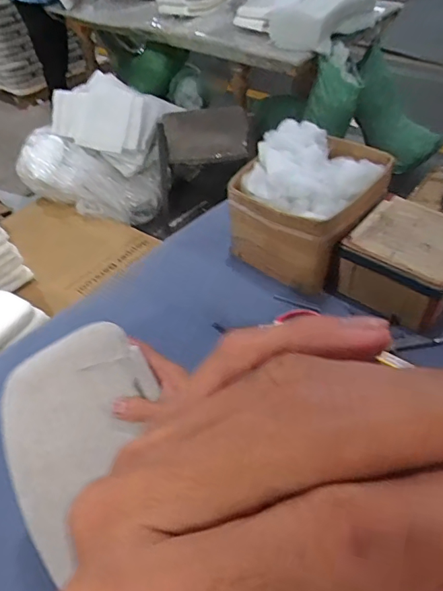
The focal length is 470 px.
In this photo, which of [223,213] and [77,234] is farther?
[77,234]

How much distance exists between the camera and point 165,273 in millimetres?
1154

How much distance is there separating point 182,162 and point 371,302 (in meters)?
1.45

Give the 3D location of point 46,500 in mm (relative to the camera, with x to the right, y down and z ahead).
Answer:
(-195, 227, 517)

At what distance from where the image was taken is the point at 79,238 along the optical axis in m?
2.42

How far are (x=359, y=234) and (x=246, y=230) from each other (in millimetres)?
236

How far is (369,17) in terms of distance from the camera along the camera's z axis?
228.3 cm

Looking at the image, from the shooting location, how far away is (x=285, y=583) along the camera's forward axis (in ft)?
0.38

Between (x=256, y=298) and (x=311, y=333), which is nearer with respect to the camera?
(x=311, y=333)

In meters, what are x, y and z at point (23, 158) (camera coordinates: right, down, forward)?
(-1.045, -0.722, 2.453)

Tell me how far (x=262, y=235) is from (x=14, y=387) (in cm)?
61.4

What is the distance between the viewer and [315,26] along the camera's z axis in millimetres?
2064

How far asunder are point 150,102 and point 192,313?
1.94 metres

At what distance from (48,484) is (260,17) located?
2329mm

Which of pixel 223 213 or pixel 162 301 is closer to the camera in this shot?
pixel 162 301

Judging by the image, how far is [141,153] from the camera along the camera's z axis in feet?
8.43

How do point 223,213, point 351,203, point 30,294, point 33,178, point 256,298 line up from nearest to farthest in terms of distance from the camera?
1. point 351,203
2. point 256,298
3. point 223,213
4. point 30,294
5. point 33,178

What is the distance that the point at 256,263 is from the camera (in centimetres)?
109.4

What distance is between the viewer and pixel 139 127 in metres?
2.67

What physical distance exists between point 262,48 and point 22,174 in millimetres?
1382

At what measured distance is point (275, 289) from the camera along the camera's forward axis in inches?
41.48

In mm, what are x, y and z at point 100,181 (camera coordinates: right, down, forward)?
(-642, -604, 2477)

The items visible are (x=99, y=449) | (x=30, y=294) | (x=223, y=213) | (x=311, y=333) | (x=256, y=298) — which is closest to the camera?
(x=311, y=333)
